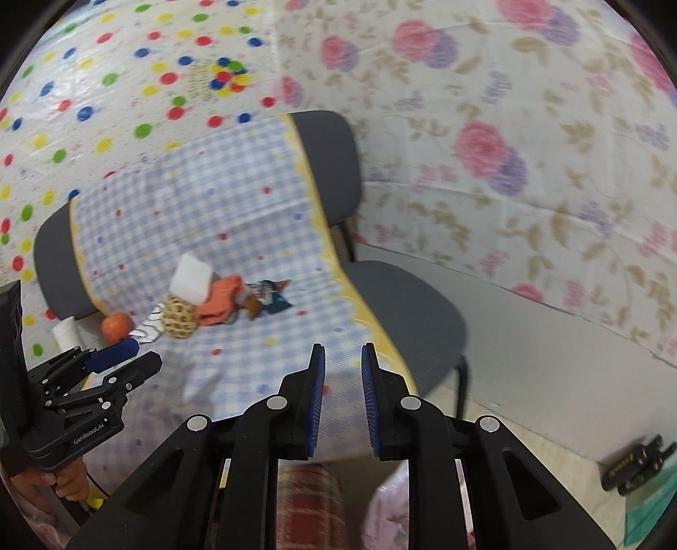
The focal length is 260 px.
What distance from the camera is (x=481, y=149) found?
38.2 centimetres

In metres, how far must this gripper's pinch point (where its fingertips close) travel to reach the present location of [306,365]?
0.199

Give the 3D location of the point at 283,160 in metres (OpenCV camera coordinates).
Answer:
(-0.119, -0.265, 0.484)

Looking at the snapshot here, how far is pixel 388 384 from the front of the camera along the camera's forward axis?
0.298 ft

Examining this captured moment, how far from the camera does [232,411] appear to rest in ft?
0.831

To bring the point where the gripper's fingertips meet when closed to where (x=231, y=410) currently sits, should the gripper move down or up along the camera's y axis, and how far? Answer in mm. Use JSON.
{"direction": "down", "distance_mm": 101}

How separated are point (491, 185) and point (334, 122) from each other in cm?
35.4

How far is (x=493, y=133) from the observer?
34.8 cm

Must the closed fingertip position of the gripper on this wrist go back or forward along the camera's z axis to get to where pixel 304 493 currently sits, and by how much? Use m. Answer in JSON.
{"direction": "forward", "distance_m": 0.109}

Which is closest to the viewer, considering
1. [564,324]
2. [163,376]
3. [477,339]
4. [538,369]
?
[163,376]

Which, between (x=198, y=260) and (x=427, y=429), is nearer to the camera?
(x=427, y=429)

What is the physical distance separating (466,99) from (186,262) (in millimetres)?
611

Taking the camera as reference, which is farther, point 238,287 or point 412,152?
point 412,152

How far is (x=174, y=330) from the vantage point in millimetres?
379

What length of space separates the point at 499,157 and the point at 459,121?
10.4 cm

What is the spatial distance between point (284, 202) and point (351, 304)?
259 millimetres

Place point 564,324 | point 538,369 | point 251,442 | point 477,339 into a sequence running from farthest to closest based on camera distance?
point 477,339
point 538,369
point 564,324
point 251,442

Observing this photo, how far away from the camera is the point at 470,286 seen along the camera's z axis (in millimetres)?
545

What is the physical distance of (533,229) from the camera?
0.375 meters

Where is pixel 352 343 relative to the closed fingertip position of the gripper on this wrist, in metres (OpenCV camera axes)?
(0.013, 0.035, 0.207)

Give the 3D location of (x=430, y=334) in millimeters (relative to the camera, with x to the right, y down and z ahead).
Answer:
(118, 60, 326)

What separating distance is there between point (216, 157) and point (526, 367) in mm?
842

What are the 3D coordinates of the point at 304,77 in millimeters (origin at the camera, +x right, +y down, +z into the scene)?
(-113, -640, 594)

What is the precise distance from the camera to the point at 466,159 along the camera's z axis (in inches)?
16.43

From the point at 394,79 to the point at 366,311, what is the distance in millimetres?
496

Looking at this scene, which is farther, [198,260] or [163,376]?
[198,260]

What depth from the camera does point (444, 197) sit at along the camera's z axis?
49.7 centimetres
